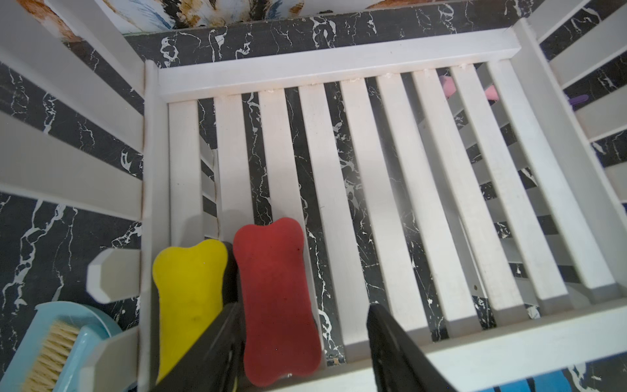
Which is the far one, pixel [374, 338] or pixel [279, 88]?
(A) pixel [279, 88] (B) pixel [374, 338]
A
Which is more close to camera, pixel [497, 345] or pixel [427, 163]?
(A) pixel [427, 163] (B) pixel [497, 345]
B
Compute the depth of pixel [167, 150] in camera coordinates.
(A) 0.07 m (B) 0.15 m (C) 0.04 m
B
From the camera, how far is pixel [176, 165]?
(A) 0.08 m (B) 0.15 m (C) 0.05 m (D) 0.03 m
B
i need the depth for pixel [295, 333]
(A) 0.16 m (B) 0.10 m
B
